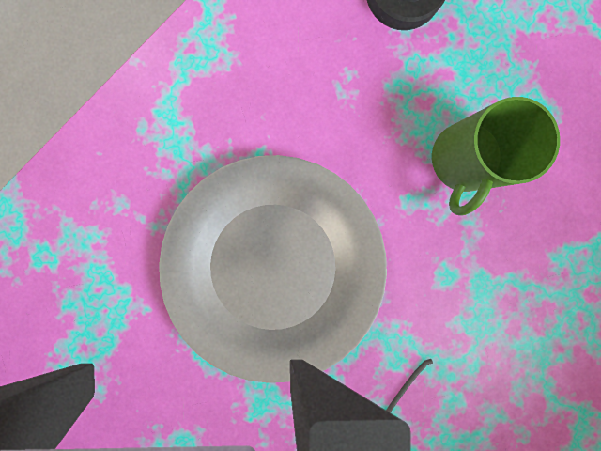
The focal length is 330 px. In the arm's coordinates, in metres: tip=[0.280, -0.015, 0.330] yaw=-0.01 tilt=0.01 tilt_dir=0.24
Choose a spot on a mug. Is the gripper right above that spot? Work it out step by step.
Mug: pixel (502, 147)
Going straight down, the gripper lands at: (236, 279)
Gap right in the picture ≈ 0.310 m
Gap up in the picture ≈ 0.150 m
Picture right, in the arm's axes = (cos(yaw), sin(yaw)) = (cos(-0.01), sin(-0.01)) = (1.000, -0.010)
Picture up, in the arm's axes = (-sin(yaw), cos(yaw)) = (0.010, 1.000)
Move = gap right × picture right + gap up × picture up = 0.310 × (1.000, -0.010) + 0.150 × (0.010, 1.000) = (0.311, 0.147) m
New position = tip + move = (0.280, -0.015) + (0.311, 0.147) = (0.591, 0.132) m
Distance to move = √(0.311² + 0.147²) = 0.344 m
Lined up (within 0.02 m)? 0.344 ≥ 0.02, so no
